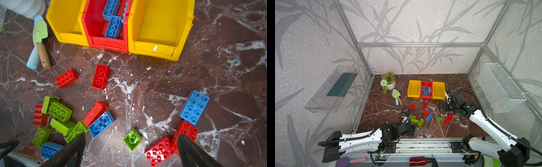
### In the direction the gripper is pointing, how far off is the small green brick at pixel (132, 139)? Measure in centimetres.
around 8.4 centimeters

### Move the jaws to point at the small green brick at pixel (132, 139): how far each way? Measure in centimetres.
right by 0.8 centimeters; down by 12.6 centimeters

